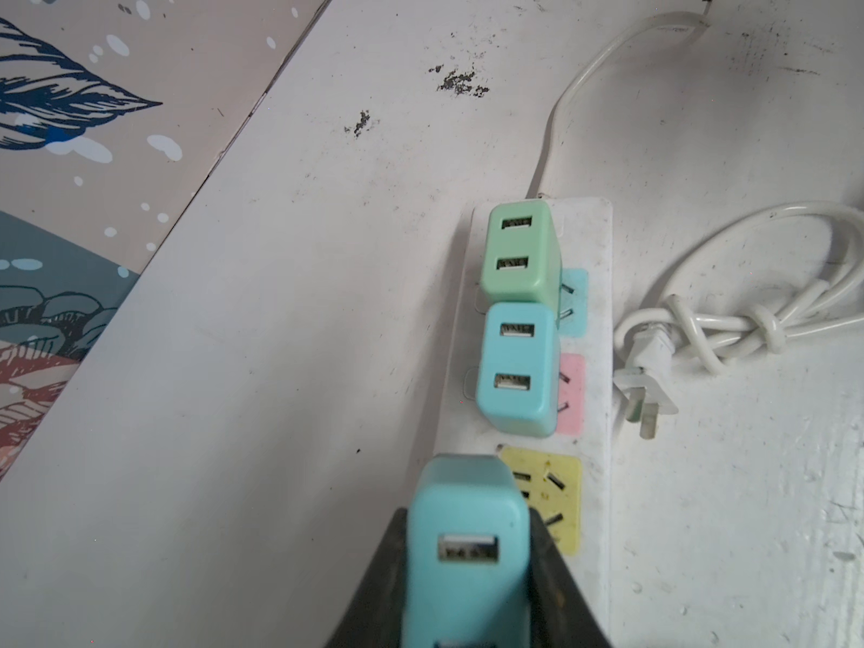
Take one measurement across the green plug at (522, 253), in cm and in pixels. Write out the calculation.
Physical span ≈ 4.1 cm
Edges: (519, 301), (527, 201)
Span in the image = √((527 - 519)² + (301 - 201)²) = 100 px
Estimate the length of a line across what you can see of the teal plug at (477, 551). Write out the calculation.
Physical span ≈ 2.5 cm
Edges: (406, 551), (529, 551)
Span in the image = 529 - 406 = 123 px
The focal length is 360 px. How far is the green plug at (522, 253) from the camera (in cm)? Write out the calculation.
Depth = focal length × physical span / span in the image = 360 × 4.1 / 100 = 14.8 cm
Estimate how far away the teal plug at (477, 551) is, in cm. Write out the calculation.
Depth = focal length × physical span / span in the image = 360 × 2.5 / 123 = 7.3 cm
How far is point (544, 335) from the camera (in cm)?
12.9
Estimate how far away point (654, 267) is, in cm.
20.4
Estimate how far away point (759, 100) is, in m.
0.225
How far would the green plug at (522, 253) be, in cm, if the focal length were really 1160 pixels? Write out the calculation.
Depth = focal length × physical span / span in the image = 1160 × 4.1 / 100 = 47.6 cm
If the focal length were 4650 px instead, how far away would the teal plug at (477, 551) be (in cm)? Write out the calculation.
Depth = focal length × physical span / span in the image = 4650 × 2.5 / 123 = 94.5 cm
